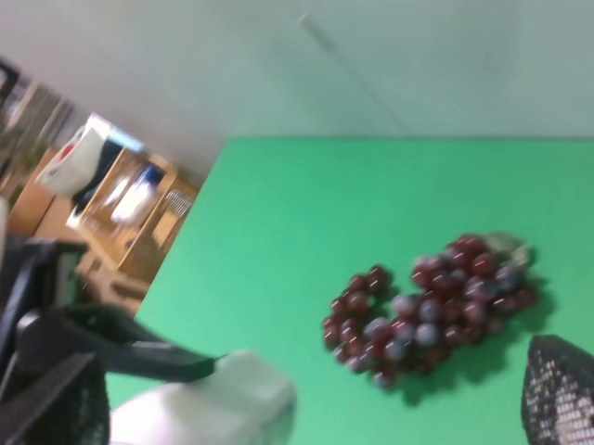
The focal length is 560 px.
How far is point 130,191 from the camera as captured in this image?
1.69 m

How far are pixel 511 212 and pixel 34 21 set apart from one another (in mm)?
763

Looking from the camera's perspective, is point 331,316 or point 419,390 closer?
point 419,390

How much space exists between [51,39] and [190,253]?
16.52 inches

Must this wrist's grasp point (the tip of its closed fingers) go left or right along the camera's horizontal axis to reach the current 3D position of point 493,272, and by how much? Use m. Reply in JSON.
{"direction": "right", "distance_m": 0.153}

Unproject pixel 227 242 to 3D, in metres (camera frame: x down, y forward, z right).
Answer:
(0.026, 0.804, -0.100)

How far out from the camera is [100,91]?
1061 millimetres

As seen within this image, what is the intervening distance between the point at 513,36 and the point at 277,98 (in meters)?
0.35

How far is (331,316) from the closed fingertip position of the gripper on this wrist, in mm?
442

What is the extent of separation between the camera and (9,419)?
0.293 ft

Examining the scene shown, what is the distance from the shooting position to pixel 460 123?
1.889 ft

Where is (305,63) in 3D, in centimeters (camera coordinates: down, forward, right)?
(-17.2, 60.8, 0.8)

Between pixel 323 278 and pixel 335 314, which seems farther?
pixel 323 278

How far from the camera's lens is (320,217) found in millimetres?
692

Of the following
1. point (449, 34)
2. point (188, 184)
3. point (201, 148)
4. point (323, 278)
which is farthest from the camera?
point (188, 184)

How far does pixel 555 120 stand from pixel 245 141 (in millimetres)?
511

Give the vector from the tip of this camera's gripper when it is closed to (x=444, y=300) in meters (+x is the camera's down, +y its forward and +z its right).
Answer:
(0.034, 0.349, 0.118)

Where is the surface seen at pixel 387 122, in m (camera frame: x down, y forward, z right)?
(-0.116, 0.647, 0.102)

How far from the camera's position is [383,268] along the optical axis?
0.56m

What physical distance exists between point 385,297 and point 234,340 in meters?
0.22

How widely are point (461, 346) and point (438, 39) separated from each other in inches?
10.11

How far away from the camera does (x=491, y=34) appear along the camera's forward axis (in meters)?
0.43

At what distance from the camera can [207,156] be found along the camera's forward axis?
1.13 metres

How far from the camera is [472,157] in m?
0.58

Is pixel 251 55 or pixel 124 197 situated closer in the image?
pixel 251 55

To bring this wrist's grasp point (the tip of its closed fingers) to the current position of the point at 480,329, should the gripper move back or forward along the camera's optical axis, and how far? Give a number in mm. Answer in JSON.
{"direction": "forward", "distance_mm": 334}

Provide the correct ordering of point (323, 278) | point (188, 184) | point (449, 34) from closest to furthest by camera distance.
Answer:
1. point (449, 34)
2. point (323, 278)
3. point (188, 184)
